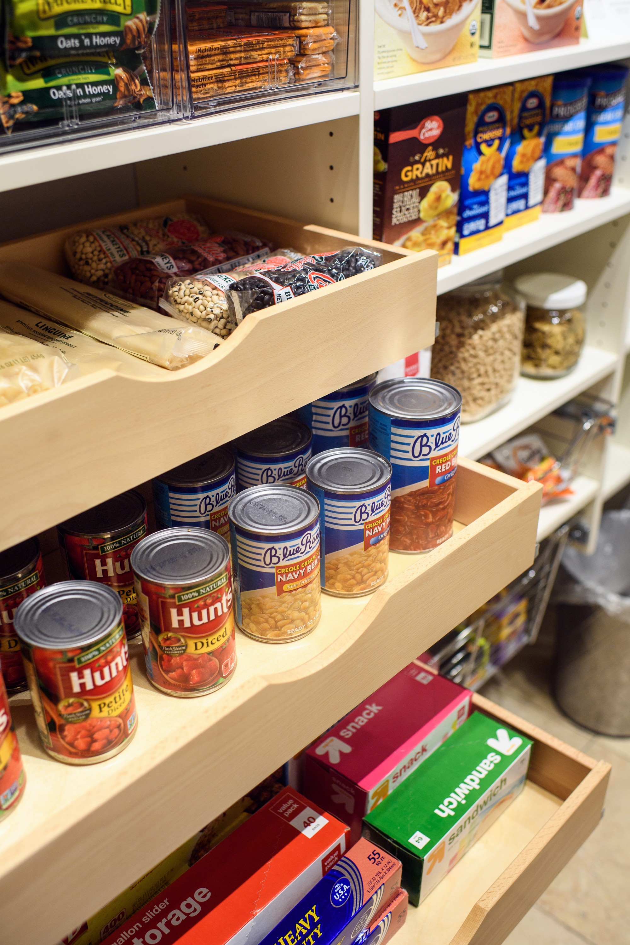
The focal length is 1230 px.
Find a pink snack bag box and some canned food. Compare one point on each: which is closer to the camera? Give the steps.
Pink snack bag box: at (382, 744), depth ≈ 113.7 cm
Canned food: at (77, 670), depth ≈ 80.0 cm
Comparison: 80.0 < 113.7
Answer: canned food
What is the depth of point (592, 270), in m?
1.464
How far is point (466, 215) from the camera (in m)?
1.204
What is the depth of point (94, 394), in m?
0.766
